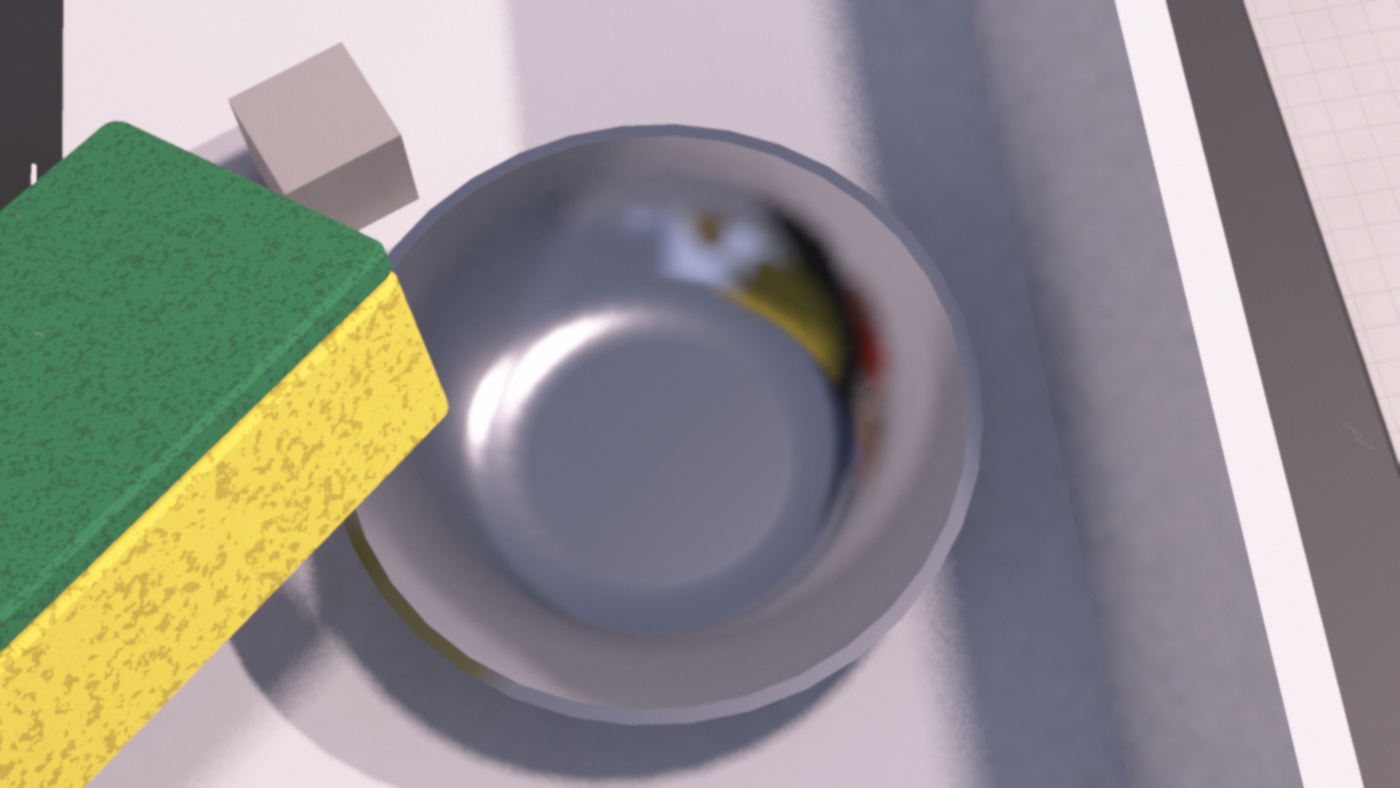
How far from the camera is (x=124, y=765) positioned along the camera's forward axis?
42.8cm

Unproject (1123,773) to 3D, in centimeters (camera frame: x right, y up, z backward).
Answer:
(8.5, -7.6, -42.3)

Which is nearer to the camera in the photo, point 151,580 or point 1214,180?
point 151,580

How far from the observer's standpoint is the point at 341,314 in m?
0.321

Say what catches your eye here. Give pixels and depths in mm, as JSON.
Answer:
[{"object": "cube", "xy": [327, 140], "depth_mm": 455}]

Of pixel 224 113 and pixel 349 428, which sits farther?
pixel 224 113

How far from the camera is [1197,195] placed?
344 millimetres

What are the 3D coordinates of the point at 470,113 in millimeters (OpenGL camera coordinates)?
(-54, 65, -490)

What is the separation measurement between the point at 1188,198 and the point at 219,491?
6.36 inches

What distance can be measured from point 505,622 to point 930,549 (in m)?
0.087

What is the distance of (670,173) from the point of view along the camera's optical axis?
0.453m

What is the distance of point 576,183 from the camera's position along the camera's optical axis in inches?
17.81

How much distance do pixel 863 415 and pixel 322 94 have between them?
5.41 inches

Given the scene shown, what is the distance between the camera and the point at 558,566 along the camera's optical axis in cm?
43.9

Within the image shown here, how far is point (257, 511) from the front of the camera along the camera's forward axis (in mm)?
323

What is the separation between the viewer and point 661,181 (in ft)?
1.490

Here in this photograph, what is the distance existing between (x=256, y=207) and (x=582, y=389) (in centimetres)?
13.2

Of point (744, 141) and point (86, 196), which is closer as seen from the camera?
point (86, 196)
